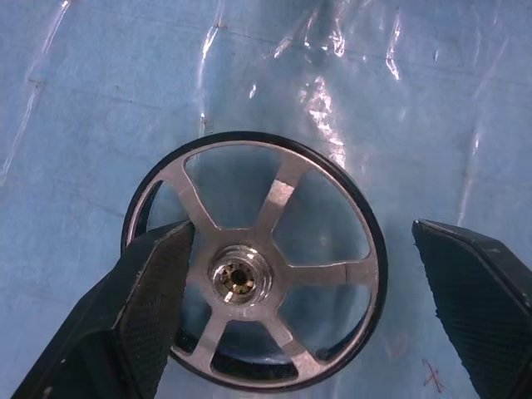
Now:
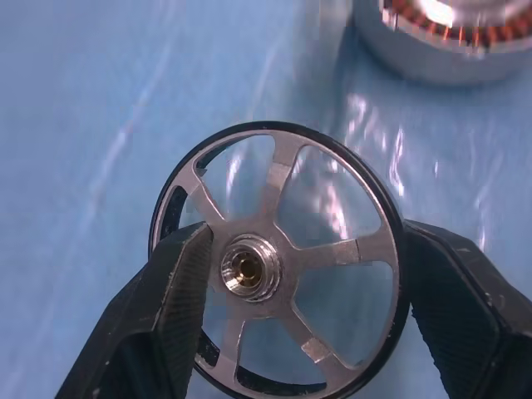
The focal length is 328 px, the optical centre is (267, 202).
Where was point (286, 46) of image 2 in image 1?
out of view
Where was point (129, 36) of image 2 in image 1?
out of view
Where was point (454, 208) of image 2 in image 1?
[457, 98]
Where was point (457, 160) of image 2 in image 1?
[466, 43]
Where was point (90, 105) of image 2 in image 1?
out of view
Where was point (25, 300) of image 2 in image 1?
out of view
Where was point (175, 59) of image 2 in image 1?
out of view
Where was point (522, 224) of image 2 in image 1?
[527, 118]
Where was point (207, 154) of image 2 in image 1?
on the gripper
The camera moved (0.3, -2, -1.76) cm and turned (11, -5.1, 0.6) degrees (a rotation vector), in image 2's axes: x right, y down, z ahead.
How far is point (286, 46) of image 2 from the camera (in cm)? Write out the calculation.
Match in image 1: out of view, so can't triangulate
Depth by eye ≈ 17.1 cm
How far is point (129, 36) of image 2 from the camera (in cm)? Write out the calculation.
Match in image 1: out of view, so can't triangulate
Depth by eye ≈ 18.8 cm
